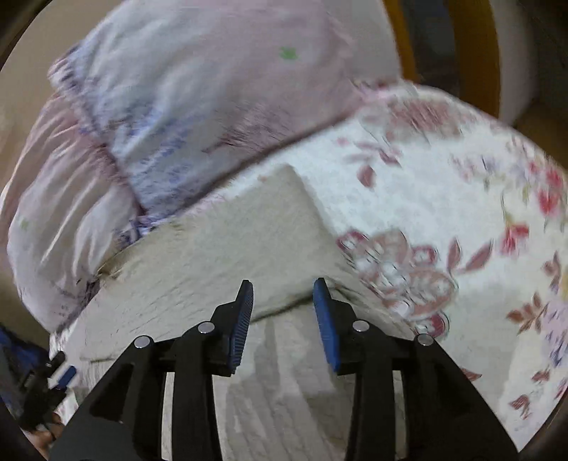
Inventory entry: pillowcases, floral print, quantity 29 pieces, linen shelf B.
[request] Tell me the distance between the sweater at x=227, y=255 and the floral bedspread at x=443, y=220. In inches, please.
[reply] 7.8
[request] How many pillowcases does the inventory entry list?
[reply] The entry lists 29 pieces.
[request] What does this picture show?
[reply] It shows a beige piece of fabric, partly folded, lying on a bed with floral bedding, with black gripper fingers in front of it.
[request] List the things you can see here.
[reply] A beige folded cloth item, a floral bedspread, patterned pillows and black gripper fingers.
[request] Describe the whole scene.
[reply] A bed is covered with a white bedspread printed with pink and reddish flowers, and patterned pillows rest at its far side. A beige, partly folded cloth item lies across the bed. Black gripper parts reach in from the bottom of the view.
